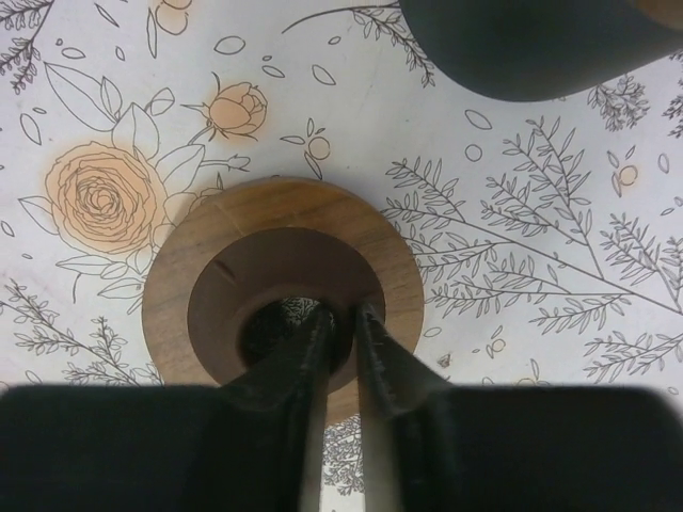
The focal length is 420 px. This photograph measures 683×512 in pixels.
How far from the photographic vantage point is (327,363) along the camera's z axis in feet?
0.385

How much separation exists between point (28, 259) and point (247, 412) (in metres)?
0.152

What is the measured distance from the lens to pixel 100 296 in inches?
6.15

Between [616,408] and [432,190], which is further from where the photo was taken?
[432,190]

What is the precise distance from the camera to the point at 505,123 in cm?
14.7

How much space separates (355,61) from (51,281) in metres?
0.135

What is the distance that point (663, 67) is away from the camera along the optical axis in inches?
5.73

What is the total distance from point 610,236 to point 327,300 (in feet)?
0.386

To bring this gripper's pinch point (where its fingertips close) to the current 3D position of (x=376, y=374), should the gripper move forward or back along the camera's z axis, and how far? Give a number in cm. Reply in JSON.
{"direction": "back", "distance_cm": 6.6}

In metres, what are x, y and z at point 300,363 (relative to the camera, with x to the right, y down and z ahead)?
(-0.010, 0.022, 0.090)

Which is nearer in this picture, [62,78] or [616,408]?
[616,408]

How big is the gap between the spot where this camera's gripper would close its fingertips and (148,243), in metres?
0.074

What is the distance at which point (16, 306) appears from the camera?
155 mm

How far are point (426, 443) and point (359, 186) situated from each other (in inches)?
4.78

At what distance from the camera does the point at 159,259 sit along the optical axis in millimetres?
137

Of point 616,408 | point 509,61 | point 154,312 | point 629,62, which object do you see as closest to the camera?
point 616,408

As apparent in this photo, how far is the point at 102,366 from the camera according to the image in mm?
166

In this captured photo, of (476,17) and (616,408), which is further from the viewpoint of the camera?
(476,17)

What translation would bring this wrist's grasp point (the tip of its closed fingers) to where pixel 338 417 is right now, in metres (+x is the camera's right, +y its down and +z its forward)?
(-0.001, 0.044, 0.019)

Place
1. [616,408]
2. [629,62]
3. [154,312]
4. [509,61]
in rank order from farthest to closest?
1. [154,312]
2. [509,61]
3. [629,62]
4. [616,408]

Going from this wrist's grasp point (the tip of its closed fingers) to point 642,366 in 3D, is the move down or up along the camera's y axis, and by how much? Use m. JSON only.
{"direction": "down", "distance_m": 0.029}

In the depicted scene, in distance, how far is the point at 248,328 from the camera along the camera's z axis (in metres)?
0.141

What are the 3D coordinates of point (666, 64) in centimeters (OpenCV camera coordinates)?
(11.3, -6.9, 14.5)

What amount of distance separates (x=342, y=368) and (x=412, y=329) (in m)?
0.031

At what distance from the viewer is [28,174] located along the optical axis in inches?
5.51

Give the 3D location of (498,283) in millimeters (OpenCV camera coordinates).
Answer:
(62, 9, 168)
